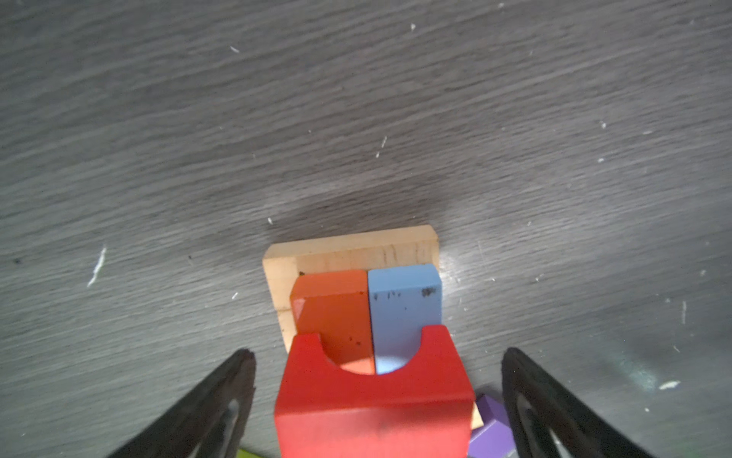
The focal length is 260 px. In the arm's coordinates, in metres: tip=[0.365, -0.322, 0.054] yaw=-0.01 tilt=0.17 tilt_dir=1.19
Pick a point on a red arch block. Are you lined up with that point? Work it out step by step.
Red arch block: at (344, 414)
Spot straight below the gripper: (371, 367)
Error right in the image ≈ -0.009 m
Error up in the image ≈ 0.004 m
Image right, in the arm's axes = (cos(yaw), sin(yaw)) = (cos(-0.01), sin(-0.01)) = (1.000, -0.010)
Image up, in the arm's axes = (-sin(yaw), cos(yaw)) = (0.010, 1.000)
Move = error right · image right + error up · image up = -0.009 · (1.000, -0.010) + 0.004 · (0.010, 1.000) = (-0.009, 0.004) m
New position = tip + move = (0.365, -0.322) + (-0.009, 0.004) = (0.356, -0.318) m
Distance to move = √((-0.009)² + 0.004²) = 0.010 m
Lined up (within 0.02 m)? 0.010 < 0.02, so yes
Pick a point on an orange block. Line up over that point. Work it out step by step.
Orange block: at (329, 298)
Spot straight below the gripper: (371, 367)
Error right in the image ≈ -0.015 m
Error up in the image ≈ 0.022 m
Image right, in the arm's axes = (cos(yaw), sin(yaw)) = (cos(-0.01), sin(-0.01)) = (1.000, -0.010)
Image up, in the arm's axes = (-sin(yaw), cos(yaw)) = (0.010, 1.000)
Move = error right · image right + error up · image up = -0.015 · (1.000, -0.010) + 0.022 · (0.010, 1.000) = (-0.015, 0.022) m
New position = tip + move = (0.365, -0.322) + (-0.015, 0.022) = (0.350, -0.300) m
Distance to move = √((-0.015)² + 0.022²) = 0.027 m
Already lined up (within 0.02 m)? 0.027 ≥ 0.02, so no
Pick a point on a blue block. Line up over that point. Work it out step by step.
Blue block: at (405, 290)
Spot straight below the gripper: (371, 367)
Error right in the image ≈ 0.014 m
Error up in the image ≈ 0.023 m
Image right, in the arm's axes = (cos(yaw), sin(yaw)) = (cos(-0.01), sin(-0.01)) = (1.000, -0.010)
Image up, in the arm's axes = (-sin(yaw), cos(yaw)) = (0.010, 1.000)
Move = error right · image right + error up · image up = 0.014 · (1.000, -0.010) + 0.023 · (0.010, 1.000) = (0.014, 0.023) m
New position = tip + move = (0.365, -0.322) + (0.014, 0.023) = (0.379, -0.299) m
Distance to move = √(0.014² + 0.023²) = 0.027 m
Already lined up (within 0.02 m)? 0.027 ≥ 0.02, so no
